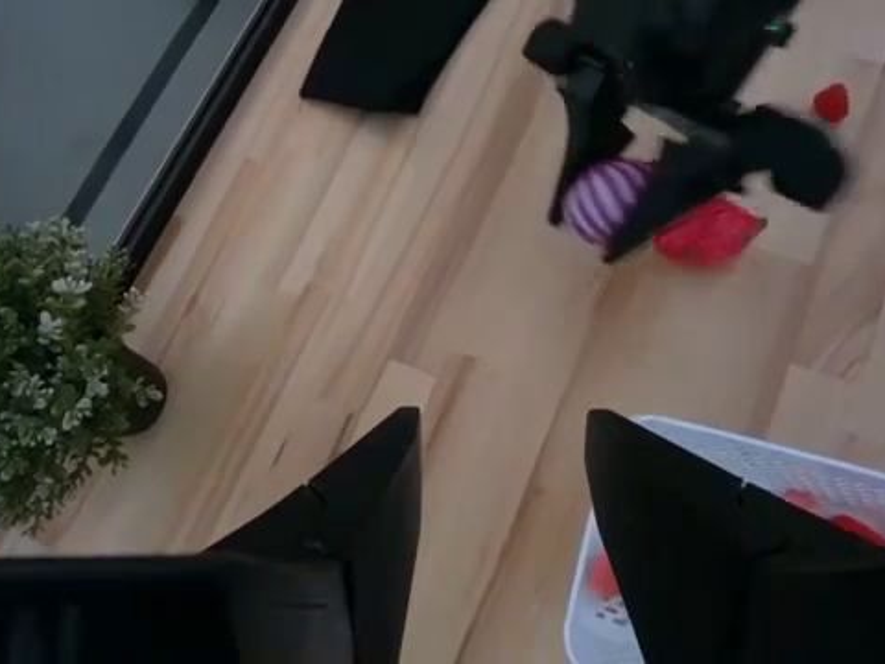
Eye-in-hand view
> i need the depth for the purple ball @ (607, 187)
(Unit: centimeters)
33.4 centimeters
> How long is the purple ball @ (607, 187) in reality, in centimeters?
5.2 centimeters
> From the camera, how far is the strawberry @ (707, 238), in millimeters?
419 millimeters
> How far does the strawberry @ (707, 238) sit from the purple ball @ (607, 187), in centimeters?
12.7 centimeters
